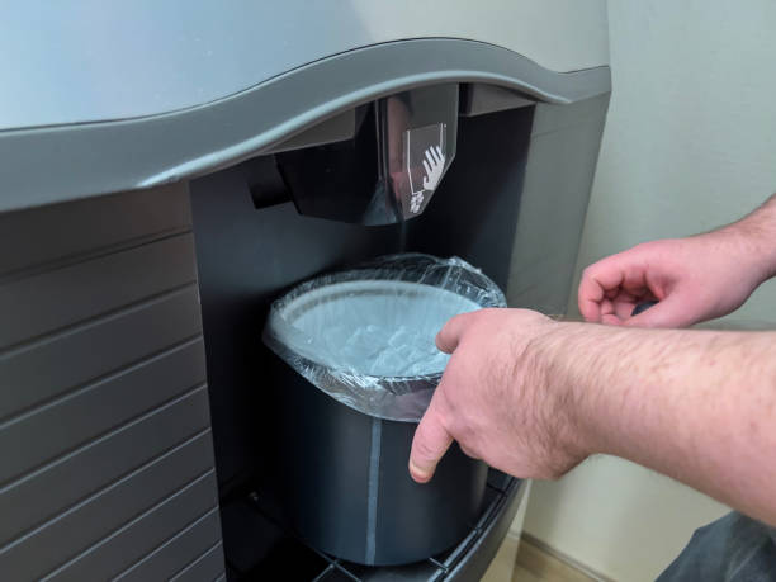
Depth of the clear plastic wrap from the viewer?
74.2cm
